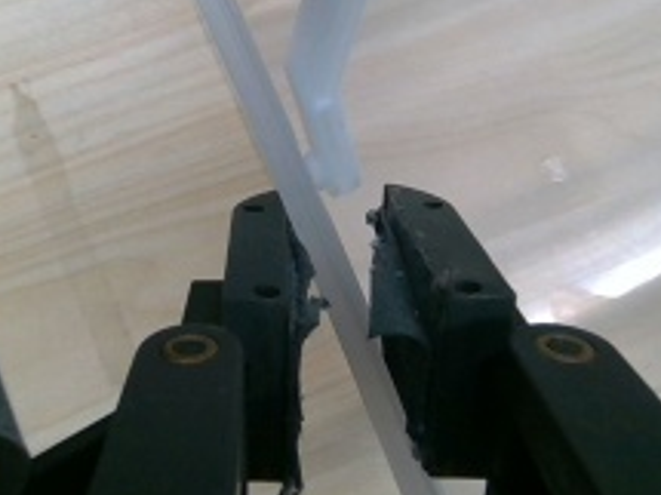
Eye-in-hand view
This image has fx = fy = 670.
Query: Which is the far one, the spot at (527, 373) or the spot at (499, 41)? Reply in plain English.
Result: The spot at (499, 41), by depth.
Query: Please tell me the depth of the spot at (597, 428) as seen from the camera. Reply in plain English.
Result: Approximately 6.4 centimetres.
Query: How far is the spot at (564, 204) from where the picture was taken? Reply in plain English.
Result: It's 19.2 centimetres away.
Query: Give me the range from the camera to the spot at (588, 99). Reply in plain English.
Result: Estimated at 19.3 centimetres.
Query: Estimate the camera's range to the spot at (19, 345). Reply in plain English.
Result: Approximately 17.7 centimetres.
